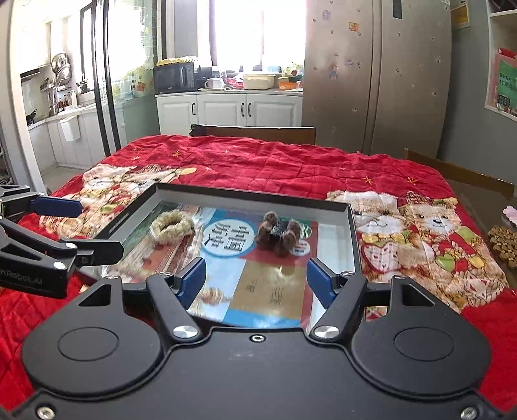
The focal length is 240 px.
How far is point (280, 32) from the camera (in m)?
1.771
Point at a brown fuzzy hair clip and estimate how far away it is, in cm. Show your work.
Pixel: (279, 236)
Edge pixels: (259, 226), (297, 242)
Apparent size = sqrt((297 - 259)^2 + (242 - 226)^2) = 41 px
Physical size ≈ 4.9 cm
Depth = focal length * physical size / apparent size = 240 * 4.9 / 41 = 28.7 cm
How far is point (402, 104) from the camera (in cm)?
112.9
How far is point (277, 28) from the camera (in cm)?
175.8
